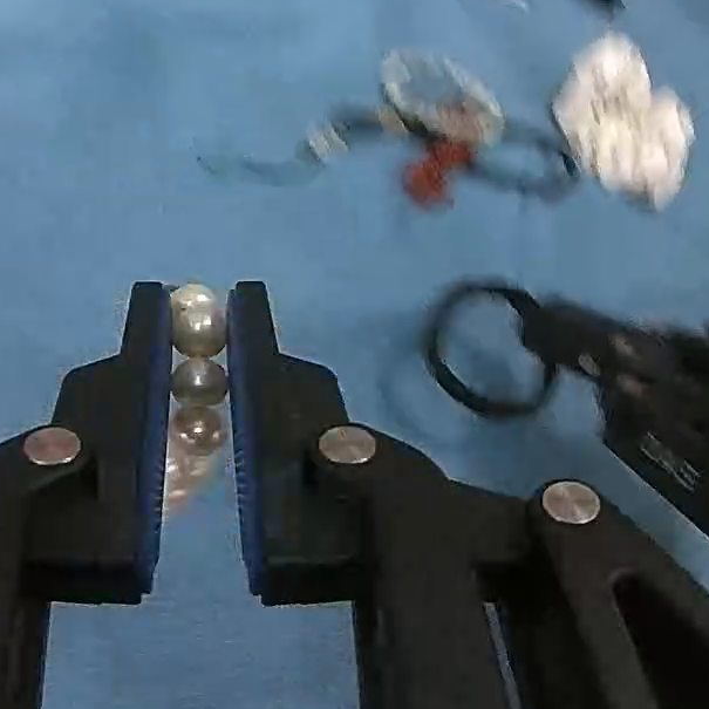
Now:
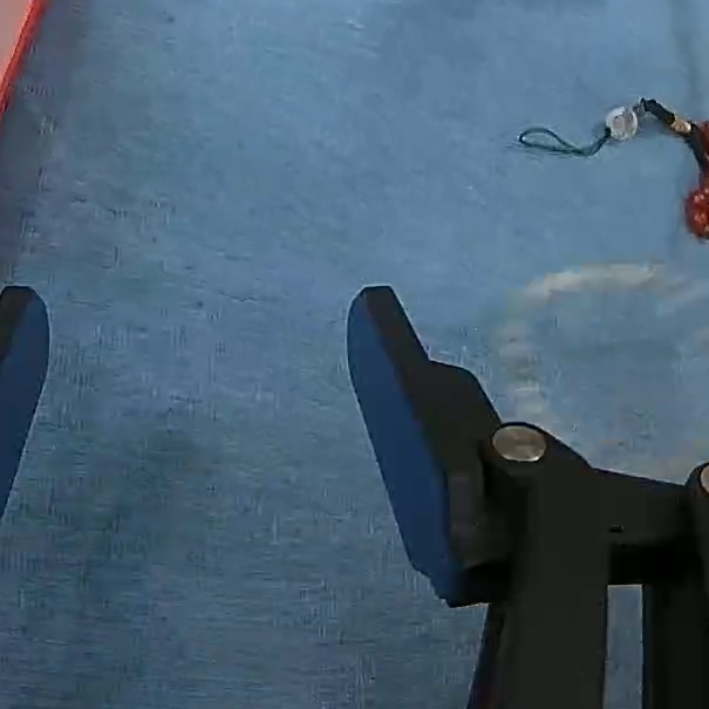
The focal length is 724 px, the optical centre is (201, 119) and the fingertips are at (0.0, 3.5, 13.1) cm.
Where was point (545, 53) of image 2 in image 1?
[252, 86]
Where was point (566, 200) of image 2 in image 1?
[278, 214]
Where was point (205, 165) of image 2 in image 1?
out of view
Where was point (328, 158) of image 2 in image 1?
[36, 232]
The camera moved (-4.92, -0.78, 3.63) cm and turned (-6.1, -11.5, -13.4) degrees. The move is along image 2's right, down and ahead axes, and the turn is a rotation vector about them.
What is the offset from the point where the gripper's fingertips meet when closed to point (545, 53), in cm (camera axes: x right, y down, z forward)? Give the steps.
Match in image 1: (252, 86)
Lens distortion: too large to triangulate
Depth by eye ≈ 25.8 cm
Right of the camera ≈ 13.4 cm
Down from the camera ≈ -2.6 cm
Offset = (right, down, depth) - fingertips = (13.4, -2.6, 25.8) - (0.0, 3.5, 13.1) = (13.4, -6.1, 12.7) cm
Between the fingers? no
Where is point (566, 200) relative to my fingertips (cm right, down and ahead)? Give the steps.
Match in image 1: (278, 214)
Lens distortion: too large to triangulate
Depth by eye ≈ 22.2 cm
Right of the camera ≈ 12.4 cm
Down from the camera ≈ 2.8 cm
Offset = (right, down, depth) - fingertips = (12.4, 2.8, 22.2) - (0.0, 3.5, 13.1) = (12.4, -0.7, 9.1) cm
Between the fingers? no
